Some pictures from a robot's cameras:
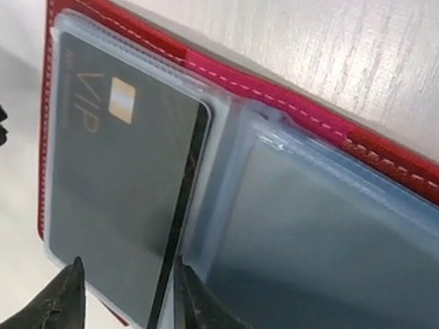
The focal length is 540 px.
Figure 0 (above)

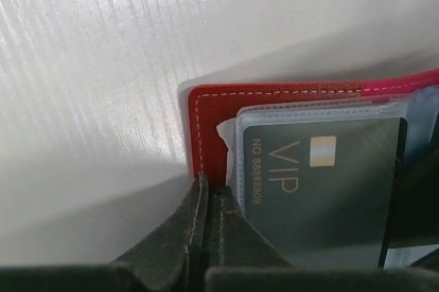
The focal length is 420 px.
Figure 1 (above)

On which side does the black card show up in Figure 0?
left
